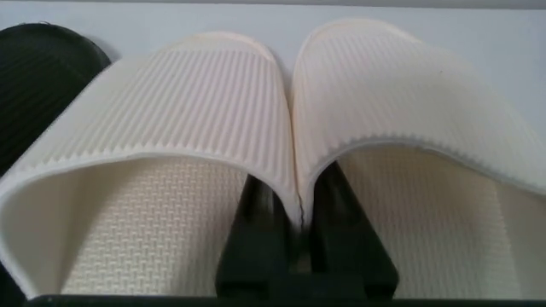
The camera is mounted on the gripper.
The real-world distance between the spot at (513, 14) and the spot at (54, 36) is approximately 28.1 centimeters.
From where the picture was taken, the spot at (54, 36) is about 16.6 centimeters away.
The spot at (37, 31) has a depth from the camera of 16.7 centimeters.
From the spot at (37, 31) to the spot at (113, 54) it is 4.3 centimeters.
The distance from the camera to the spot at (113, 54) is 17.7 centimeters.
